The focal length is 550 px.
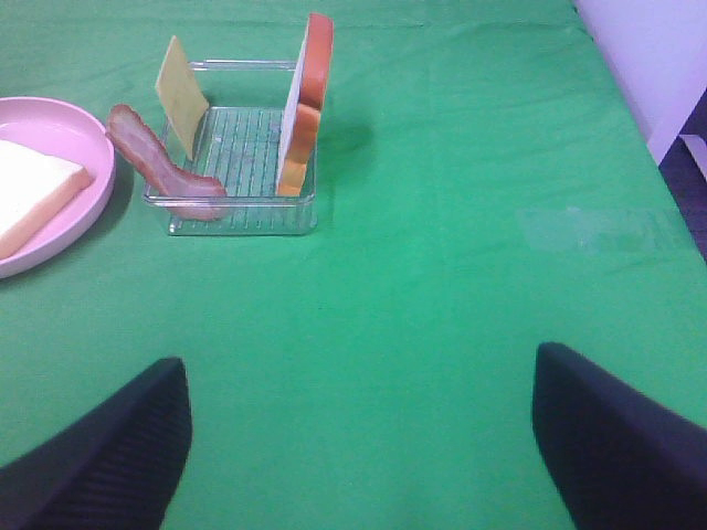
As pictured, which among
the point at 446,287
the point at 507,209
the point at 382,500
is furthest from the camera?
the point at 507,209

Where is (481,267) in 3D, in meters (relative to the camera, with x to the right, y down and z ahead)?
(0.103, 0.019, 0.449)

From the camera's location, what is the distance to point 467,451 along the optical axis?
0.354 meters

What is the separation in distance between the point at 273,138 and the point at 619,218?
1.070 ft

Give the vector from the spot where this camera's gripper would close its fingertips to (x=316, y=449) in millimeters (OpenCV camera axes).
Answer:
(-24, 99, 232)

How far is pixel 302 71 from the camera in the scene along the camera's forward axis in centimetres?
40.4

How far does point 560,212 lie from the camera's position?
490 millimetres

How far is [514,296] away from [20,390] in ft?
1.171

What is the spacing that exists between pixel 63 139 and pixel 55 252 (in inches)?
5.56

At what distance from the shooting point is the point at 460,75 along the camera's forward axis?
619 mm

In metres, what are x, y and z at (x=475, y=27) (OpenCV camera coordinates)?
(0.150, -0.268, 0.684)

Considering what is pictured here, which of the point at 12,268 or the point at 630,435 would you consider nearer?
the point at 630,435

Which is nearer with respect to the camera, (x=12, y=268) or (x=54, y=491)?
(x=54, y=491)

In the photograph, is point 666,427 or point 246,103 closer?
point 666,427

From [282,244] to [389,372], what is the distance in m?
0.142

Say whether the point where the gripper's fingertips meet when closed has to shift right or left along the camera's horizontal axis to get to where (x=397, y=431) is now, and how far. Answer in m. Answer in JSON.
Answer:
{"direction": "right", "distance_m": 0.028}

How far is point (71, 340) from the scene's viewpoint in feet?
1.300

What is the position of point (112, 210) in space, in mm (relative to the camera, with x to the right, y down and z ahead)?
(-207, -30, 475)

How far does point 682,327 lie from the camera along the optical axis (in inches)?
16.47

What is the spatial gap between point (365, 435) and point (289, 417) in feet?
0.166

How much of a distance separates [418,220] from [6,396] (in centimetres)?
33.0

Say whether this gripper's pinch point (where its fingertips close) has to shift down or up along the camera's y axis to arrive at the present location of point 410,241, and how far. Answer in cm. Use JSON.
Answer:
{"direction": "up", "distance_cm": 3.4}

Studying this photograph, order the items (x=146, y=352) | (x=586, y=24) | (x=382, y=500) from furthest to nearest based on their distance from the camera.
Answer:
(x=586, y=24)
(x=146, y=352)
(x=382, y=500)

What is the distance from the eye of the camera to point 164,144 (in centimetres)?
49.8

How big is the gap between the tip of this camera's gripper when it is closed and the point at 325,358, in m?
0.277

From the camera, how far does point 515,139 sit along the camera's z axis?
21.74 inches

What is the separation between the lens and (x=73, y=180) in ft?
1.553
